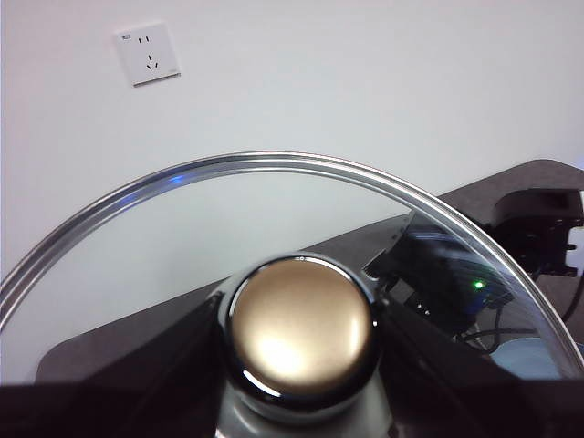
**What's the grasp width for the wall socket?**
~0.089 meters

